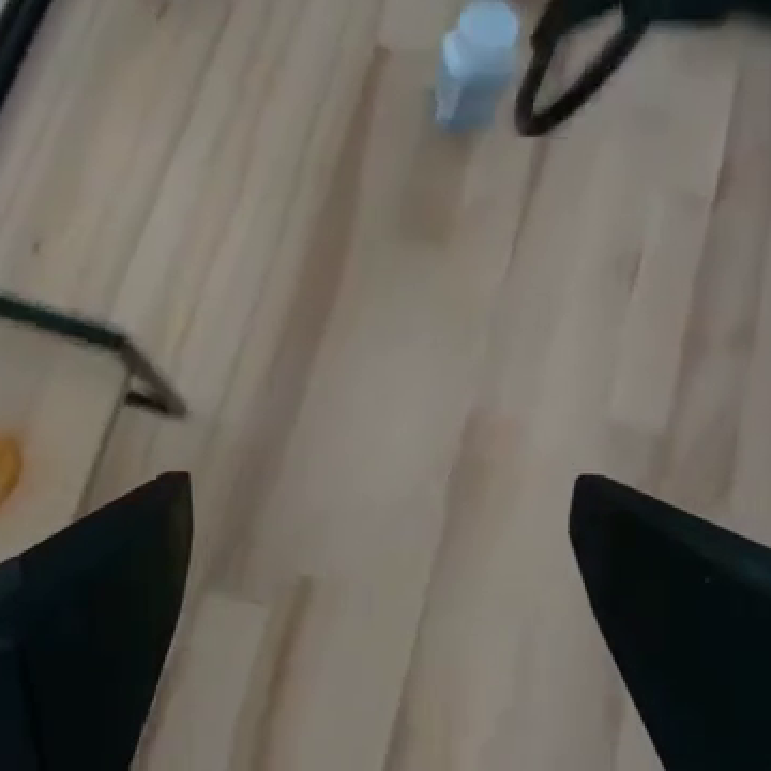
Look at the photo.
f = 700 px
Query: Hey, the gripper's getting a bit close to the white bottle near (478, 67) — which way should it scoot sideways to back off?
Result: left
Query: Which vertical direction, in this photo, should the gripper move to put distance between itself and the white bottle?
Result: down
